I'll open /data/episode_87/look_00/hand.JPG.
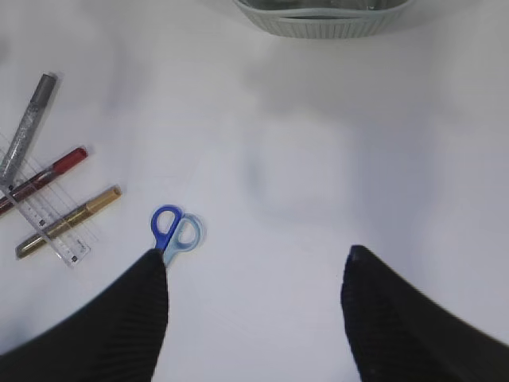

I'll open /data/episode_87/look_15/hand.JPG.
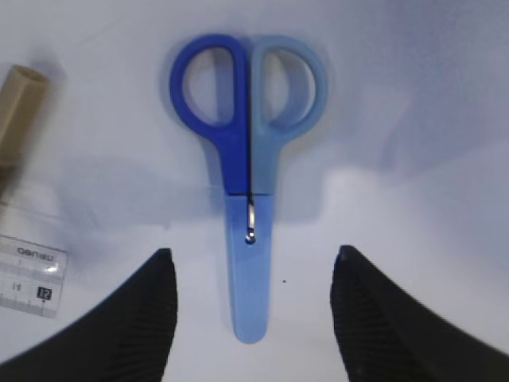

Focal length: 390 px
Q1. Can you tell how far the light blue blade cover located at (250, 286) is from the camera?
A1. 158 mm

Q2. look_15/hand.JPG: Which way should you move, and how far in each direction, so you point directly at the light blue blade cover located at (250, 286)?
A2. left by 1 mm, down by 33 mm

